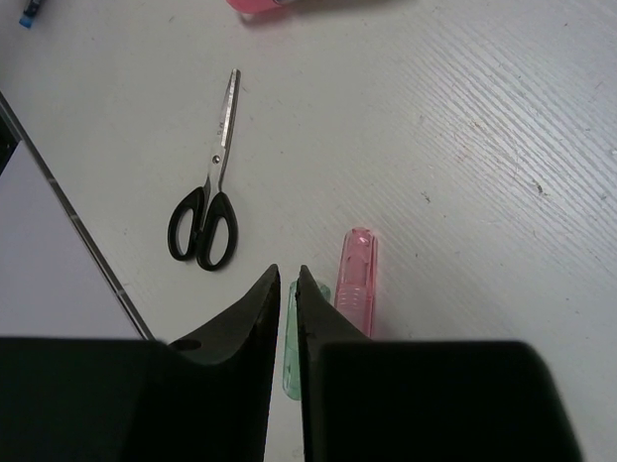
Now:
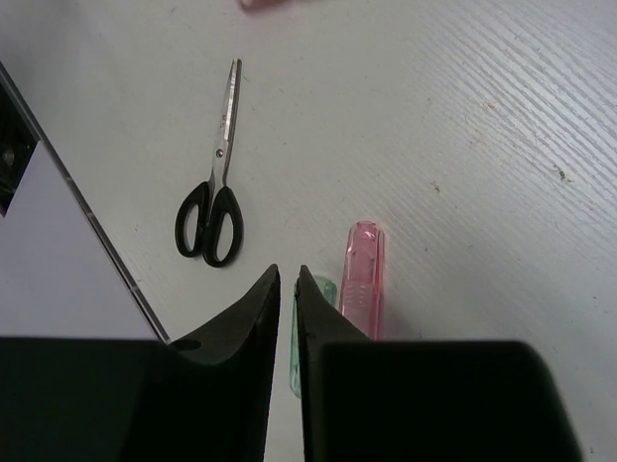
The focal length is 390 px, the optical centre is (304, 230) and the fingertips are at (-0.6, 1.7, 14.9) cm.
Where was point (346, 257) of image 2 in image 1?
[341, 261]
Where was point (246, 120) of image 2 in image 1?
[244, 128]
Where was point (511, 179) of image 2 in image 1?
[495, 192]
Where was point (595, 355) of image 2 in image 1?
[568, 351]
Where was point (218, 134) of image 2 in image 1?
[215, 141]
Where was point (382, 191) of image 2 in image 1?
[376, 200]
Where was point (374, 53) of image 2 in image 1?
[370, 71]
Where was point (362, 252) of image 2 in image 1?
[357, 257]
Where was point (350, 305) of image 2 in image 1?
[344, 307]
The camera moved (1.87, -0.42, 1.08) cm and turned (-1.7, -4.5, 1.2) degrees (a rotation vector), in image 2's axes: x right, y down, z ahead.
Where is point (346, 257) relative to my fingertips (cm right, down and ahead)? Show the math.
Same point in image 1: (341, 261)
Lens distortion: small
Without the rotation = (341, 261) rotated by (1.7, 4.5, -1.2) degrees = (373, 249)
Parallax in x = 373 - 346 = 27 px
Pixels from centre = 373 - 304 = 69 px
Depth = (focal length · move right - pixels from centre · move ahead) / parallax = (390 · 1.87 - 69 · 1.08) / 27 = (729.3 - 74.52) / 27 = 654.78 / 27 = 24.3 cm
Right of the camera = (x - centre x) · depth / focal length = (346 - 304) · 24.3 / 390 = 2.6 cm
Down from the camera = (y - centre y) · depth / focal length = (257 - 230) · 24.3 / 390 = 1.7 cm
From the fingertips = (right, down, depth) - fingertips = (2.6, 1.7, 24.3) - (-0.6, 1.7, 14.9) = (3.2, 0.0, 9.4) cm
Is that point where the fingertips would close? no
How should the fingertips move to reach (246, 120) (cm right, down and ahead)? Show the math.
Same point in image 1: (244, 128)
Lens distortion: small
Without the rotation = (244, 128) rotated by (1.7, 4.5, -1.2) degrees = (272, 117)
Parallax in x = 272 - 246 = 26 px
Pixels from centre = 272 - 304 = -32 px
Depth = (focal length · move right - pixels from centre · move ahead) / parallax = (390 · 1.87 - (-32) · 1.08) / 26 = (729.3 - (-34.56)) / 26 = 763.86 / 26 = 29.4 cm
Right of the camera = (x - centre x) · depth / focal length = (246 - 304) · 29.4 / 390 = -4.4 cm
Down from the camera = (y - centre y) · depth / focal length = (120 - 230) · 29.4 / 390 = -8.3 cm
From the fingertips = (right, down, depth) - fingertips = (-4.4, -8.3, 29.4) - (-0.6, 1.7, 14.9) = (-3.8, -10.0, 14.5) cm
Is that point where the fingertips would close? no
